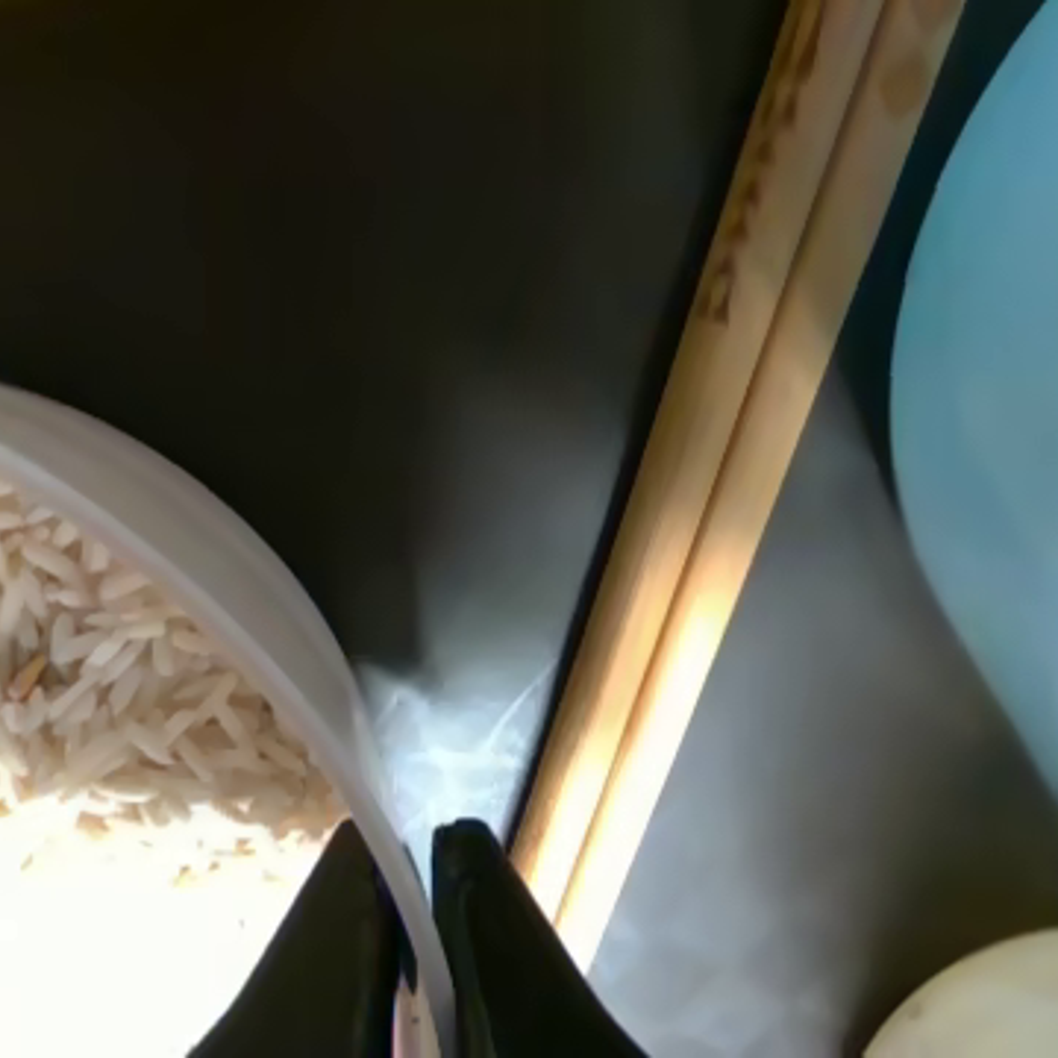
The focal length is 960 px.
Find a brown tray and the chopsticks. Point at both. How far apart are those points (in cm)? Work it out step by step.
Brown tray: pixel (192, 204), depth ≈ 9.1 cm
Chopsticks: pixel (721, 504), depth ≈ 10.1 cm
Difference across the image ≈ 6.1 cm
Depth difference = 10.1 − 9.1 = 1.0 cm
Total distance = √(difference across the image² + depth difference²) = √(6.1² + 1.0²) = 6.2 cm
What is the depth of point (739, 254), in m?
0.09
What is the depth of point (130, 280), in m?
0.09
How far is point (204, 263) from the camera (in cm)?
9.3
